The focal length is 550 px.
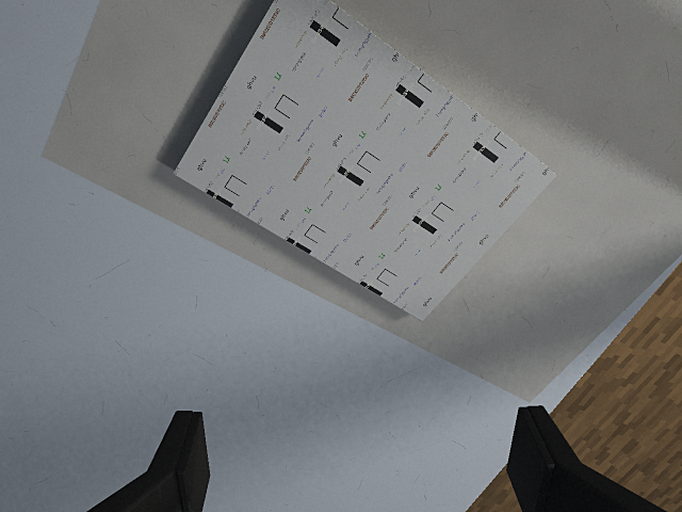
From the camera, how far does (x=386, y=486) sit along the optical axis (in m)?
0.533

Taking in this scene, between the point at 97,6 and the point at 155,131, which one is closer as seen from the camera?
the point at 97,6

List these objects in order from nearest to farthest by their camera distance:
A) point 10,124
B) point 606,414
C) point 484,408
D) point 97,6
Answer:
point 97,6, point 10,124, point 484,408, point 606,414

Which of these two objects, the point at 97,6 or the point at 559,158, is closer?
the point at 97,6

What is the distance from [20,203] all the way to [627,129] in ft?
1.378

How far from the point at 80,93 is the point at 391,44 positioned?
0.199m

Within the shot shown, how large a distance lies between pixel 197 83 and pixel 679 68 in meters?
0.308

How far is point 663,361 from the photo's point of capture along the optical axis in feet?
4.729

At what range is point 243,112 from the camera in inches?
13.47

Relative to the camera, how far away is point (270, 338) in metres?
0.445

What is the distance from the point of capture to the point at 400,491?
536 mm

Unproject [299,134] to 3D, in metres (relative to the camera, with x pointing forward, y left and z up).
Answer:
(0.350, 0.026, 0.077)

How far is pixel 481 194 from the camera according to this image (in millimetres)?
373

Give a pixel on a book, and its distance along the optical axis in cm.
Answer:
(359, 157), 35.8 cm

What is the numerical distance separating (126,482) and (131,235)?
0.875ft

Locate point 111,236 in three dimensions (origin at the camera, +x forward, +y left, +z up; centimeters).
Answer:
(39.7, 16.7, 1.4)

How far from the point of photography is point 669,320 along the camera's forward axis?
1.379 meters

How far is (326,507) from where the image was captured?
54.5 cm
